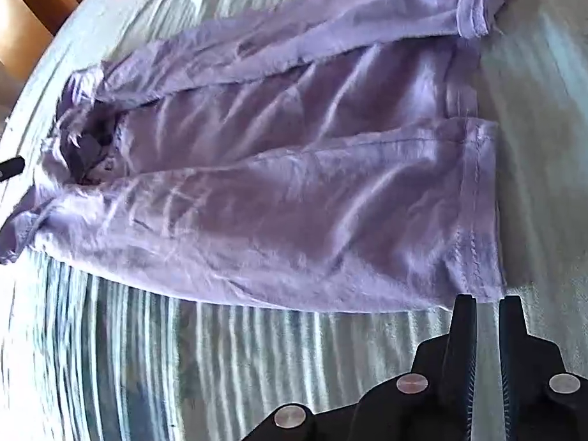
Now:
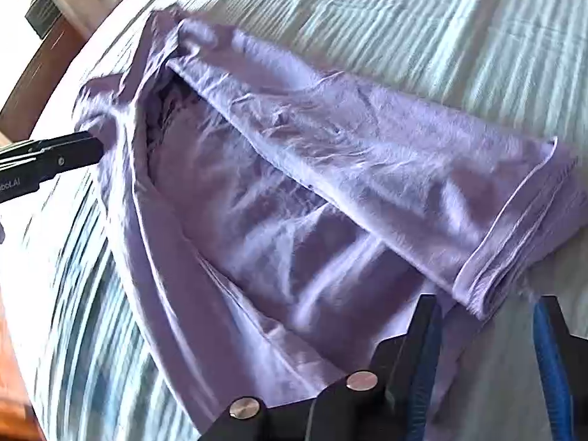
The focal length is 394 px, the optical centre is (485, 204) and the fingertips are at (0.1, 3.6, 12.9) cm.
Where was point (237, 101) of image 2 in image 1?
[190, 67]
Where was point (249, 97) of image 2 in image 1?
[200, 58]
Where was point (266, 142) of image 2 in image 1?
[240, 63]
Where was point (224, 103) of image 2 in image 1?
[177, 79]
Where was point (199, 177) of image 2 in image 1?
[173, 135]
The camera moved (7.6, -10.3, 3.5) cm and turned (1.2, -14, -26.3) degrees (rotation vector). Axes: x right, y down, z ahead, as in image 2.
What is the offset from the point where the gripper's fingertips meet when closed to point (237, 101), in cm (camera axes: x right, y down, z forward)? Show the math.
Same point in image 1: (190, 67)
Lens distortion: noticeable, but triangulation still works here
Without the rotation = (190, 67) rotated by (-1.2, 14, 26.3) degrees = (392, 9)
Disparity in x = 392 - 237 = 155 px
Pixels from centre = 392 - 485 = -93 px
Depth = (focal length * move right - pixels from centre * move ahead) / disparity = (394 * 7.6 - (-93) * 3.5) / 155 = (2994.4 - (-325.5)) / 155 = 3319.9 / 155 = 21.4 cm
Right of the camera ≈ -16.2 cm
Down from the camera ≈ -6.8 cm
Offset = (right, down, depth) - fingertips = (-16.2, -6.8, 21.4) - (0.1, 3.6, 12.9) = (-16.3, -10.4, 8.5) cm
Between the fingers? no
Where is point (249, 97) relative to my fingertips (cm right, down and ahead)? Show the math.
Same point in image 1: (200, 58)
Lens distortion: noticeable, but triangulation still works here
Without the rotation = (200, 58) rotated by (-1.2, 14, 26.3) degrees = (403, 4)
Disparity in x = 403 - 249 = 154 px
Pixels from centre = 403 - 485 = -82 px
Depth = (focal length * move right - pixels from centre * move ahead) / disparity = (394 * 7.6 - (-82) * 3.5) / 154 = (2994.4 - (-287)) / 154 = 3281.4 / 154 = 21.3 cm
Right of the camera ≈ -15.1 cm
Down from the camera ≈ -6.8 cm
Offset = (right, down, depth) - fingertips = (-15.1, -6.8, 21.3) - (0.1, 3.6, 12.9) = (-15.2, -10.4, 8.4) cm
Between the fingers? no
